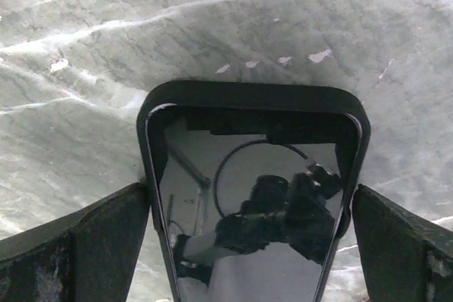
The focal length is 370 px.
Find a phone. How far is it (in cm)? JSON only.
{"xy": [253, 148], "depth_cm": 12.1}
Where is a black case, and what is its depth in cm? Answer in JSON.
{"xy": [208, 94], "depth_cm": 11.2}
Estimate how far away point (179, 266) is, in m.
0.164
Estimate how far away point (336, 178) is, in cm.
13.1
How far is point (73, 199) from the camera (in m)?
0.155
